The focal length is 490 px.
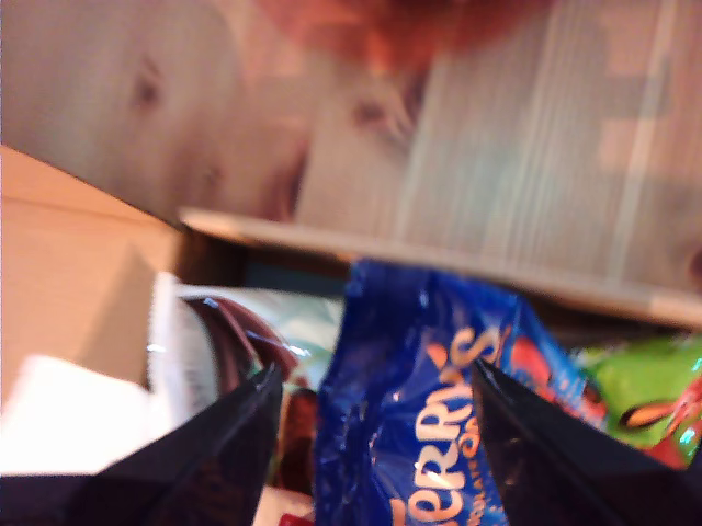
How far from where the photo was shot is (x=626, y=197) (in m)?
0.216

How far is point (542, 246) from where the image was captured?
8.63 inches

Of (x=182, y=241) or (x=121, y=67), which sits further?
(x=121, y=67)

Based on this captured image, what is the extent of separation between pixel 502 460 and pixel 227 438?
59 millimetres

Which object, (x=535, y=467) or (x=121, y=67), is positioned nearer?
(x=535, y=467)

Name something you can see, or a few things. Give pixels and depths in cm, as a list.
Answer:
- green-and-red packet (647, 395): 15.7 cm
- blue bag (428, 416): 14.8 cm

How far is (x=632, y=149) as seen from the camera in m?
0.218

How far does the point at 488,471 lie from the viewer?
0.152 meters

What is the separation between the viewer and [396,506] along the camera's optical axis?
0.489ft

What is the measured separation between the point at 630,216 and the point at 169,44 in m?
0.233

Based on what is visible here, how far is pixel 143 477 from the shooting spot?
76 millimetres

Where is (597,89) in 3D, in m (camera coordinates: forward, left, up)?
(0.222, -0.106, 0.080)

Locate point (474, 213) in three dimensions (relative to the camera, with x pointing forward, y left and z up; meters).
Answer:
(0.224, -0.052, 0.025)

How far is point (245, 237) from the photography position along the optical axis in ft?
0.580

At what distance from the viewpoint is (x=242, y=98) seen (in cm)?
24.3

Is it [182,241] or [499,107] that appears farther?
[499,107]

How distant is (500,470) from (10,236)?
0.184 metres

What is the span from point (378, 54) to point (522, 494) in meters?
0.202
